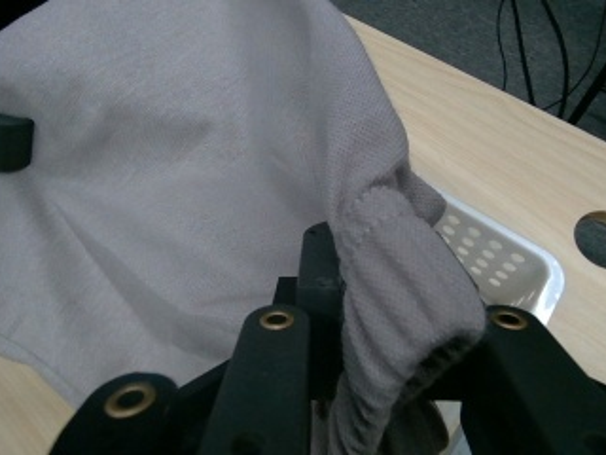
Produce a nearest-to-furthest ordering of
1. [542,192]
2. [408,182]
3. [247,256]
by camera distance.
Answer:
[408,182] < [247,256] < [542,192]

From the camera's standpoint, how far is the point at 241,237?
163mm

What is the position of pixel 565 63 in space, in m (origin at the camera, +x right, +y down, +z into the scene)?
(0.740, -0.462, 1.104)

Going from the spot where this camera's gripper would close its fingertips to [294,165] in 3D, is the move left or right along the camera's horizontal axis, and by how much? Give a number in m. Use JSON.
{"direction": "left", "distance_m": 0.019}

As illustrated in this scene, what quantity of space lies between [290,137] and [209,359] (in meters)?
0.091

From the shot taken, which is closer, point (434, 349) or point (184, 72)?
point (434, 349)

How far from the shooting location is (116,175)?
175mm

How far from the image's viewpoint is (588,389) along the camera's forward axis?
54mm

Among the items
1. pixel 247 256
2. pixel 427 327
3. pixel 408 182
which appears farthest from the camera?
pixel 247 256

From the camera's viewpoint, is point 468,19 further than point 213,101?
Yes

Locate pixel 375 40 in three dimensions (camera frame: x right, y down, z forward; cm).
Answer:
(7.7, -19.5, 42.4)

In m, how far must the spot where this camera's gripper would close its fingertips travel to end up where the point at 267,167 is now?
0.063

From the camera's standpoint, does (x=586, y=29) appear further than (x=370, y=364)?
Yes

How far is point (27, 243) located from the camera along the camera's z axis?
7.09 inches

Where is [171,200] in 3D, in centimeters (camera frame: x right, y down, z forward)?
(-5.3, -1.1, 17.0)

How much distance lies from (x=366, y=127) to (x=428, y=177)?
0.283 metres

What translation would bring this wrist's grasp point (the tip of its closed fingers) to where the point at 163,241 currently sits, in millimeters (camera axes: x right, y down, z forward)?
(-72, -1, 58)

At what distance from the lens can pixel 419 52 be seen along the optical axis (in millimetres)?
410

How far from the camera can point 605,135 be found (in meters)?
1.015

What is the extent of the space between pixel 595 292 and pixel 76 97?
0.346m

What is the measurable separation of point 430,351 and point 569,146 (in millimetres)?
360

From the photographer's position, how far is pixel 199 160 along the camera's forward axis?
169mm

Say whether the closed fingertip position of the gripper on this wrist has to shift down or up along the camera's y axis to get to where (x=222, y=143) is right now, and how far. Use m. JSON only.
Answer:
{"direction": "up", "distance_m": 0.040}

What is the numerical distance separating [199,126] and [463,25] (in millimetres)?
1314

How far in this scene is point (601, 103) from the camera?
1053 mm

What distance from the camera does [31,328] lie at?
176 millimetres
